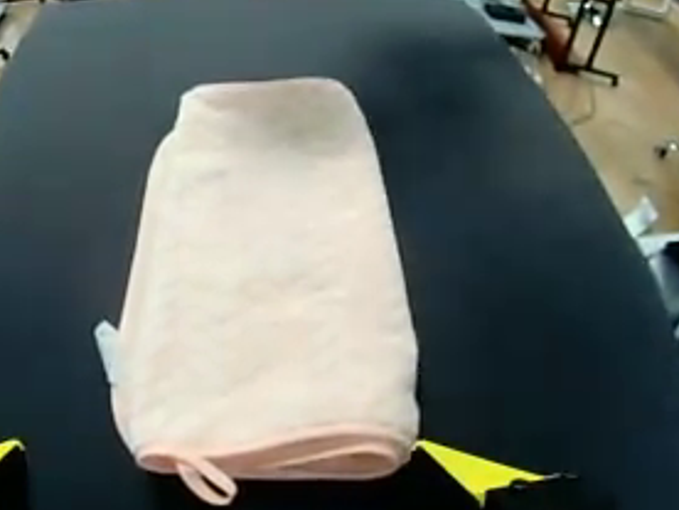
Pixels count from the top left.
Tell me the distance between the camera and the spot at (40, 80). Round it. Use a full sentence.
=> The estimated depth of the spot at (40, 80) from the camera is 50 centimetres.
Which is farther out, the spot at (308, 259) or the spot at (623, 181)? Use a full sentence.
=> Of the spot at (308, 259) and the spot at (623, 181), the camera is farther from the spot at (623, 181).
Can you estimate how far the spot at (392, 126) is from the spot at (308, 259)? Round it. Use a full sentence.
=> Going straight from the spot at (308, 259) to the spot at (392, 126) covers 23 centimetres.
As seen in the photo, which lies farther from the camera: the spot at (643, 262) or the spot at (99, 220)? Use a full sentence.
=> Between the spot at (643, 262) and the spot at (99, 220), the one lying at greater depth is the spot at (643, 262).
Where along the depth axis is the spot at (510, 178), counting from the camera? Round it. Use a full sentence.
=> The spot at (510, 178) lies at roughly 50 centimetres from the camera.
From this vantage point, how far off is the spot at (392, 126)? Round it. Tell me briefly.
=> The spot at (392, 126) sits 52 centimetres from the camera.
